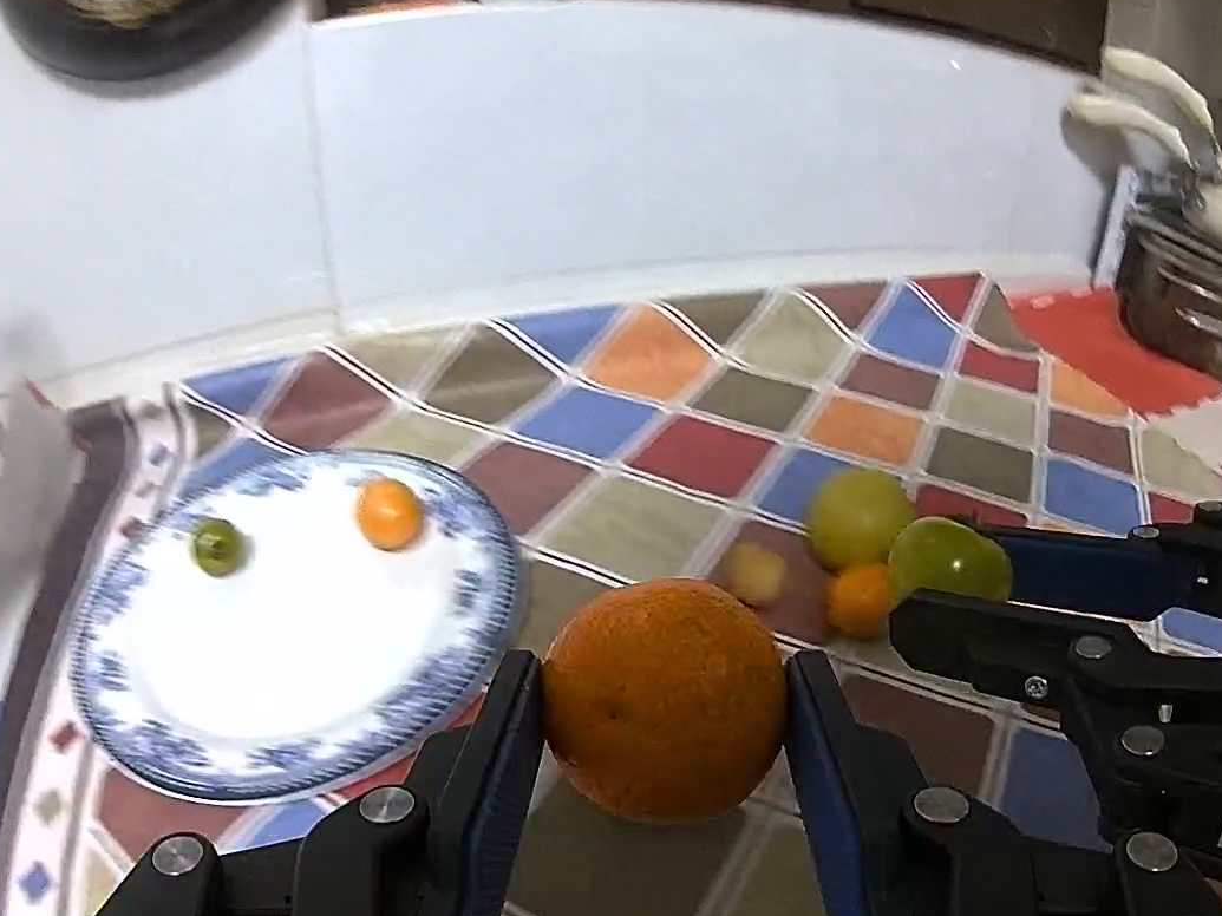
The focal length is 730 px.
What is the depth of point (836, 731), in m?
0.10
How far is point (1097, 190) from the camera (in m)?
0.61
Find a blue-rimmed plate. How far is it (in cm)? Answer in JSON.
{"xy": [287, 675], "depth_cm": 26.5}
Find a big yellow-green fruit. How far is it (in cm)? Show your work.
Pixel: (857, 510)
Edge pixels: (823, 566), (887, 474)
Apparent span = √((887 - 823)² + (566 - 474)²) = 112 px
Physical span ≈ 5.1 cm
Distance from the camera = focal length × physical span / apparent span = 730 × 5.1 / 112 = 33.2 cm
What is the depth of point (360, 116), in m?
0.37
